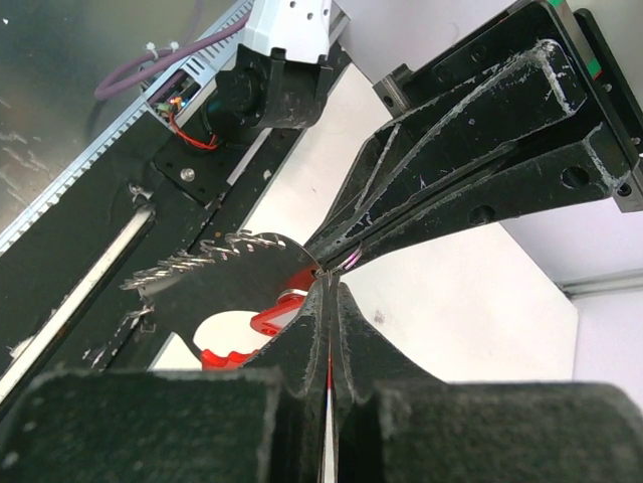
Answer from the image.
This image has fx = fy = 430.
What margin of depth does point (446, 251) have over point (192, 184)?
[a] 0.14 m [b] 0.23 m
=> [b]
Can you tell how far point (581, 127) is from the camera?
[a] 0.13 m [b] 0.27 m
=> [a]
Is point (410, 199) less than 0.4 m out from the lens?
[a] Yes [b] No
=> [a]
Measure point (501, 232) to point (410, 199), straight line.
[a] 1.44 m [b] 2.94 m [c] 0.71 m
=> [c]
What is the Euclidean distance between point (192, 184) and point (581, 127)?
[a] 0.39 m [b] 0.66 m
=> [a]
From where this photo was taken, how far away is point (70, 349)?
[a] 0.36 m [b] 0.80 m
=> [a]
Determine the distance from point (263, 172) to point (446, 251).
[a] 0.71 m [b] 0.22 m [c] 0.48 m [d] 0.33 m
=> [d]
